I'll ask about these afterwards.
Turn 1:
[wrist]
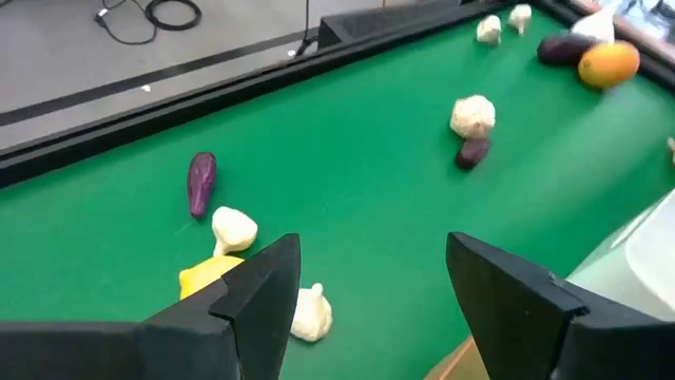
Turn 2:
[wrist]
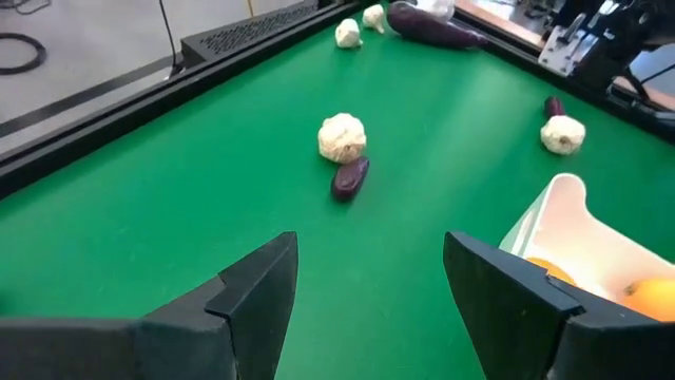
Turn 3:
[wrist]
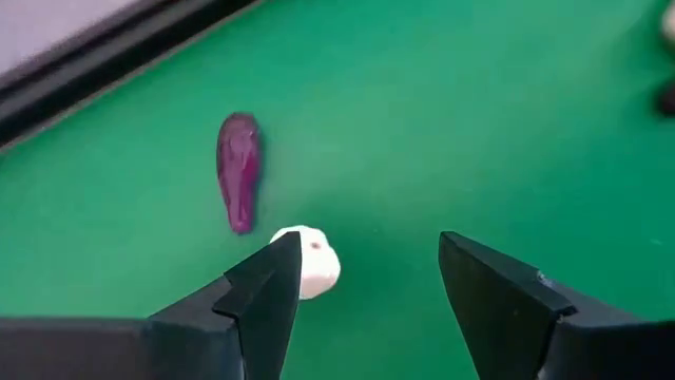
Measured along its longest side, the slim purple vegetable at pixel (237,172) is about 5.9 cm.
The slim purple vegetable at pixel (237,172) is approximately 2.0 cm in width.
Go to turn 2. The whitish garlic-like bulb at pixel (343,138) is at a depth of 31.1 cm.
